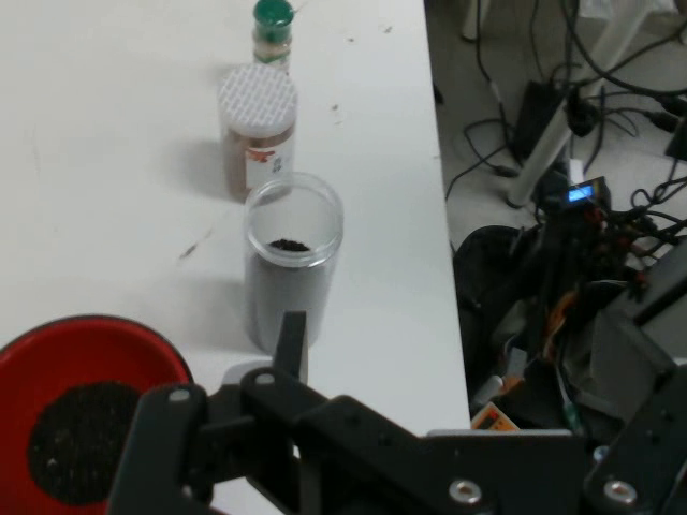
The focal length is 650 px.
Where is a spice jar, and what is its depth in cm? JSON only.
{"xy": [259, 99], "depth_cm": 51.8}
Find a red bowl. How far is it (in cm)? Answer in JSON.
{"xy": [62, 354], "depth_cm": 48.7}
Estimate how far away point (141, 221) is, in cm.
58.9
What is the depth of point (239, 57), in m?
0.694
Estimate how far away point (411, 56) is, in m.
0.727
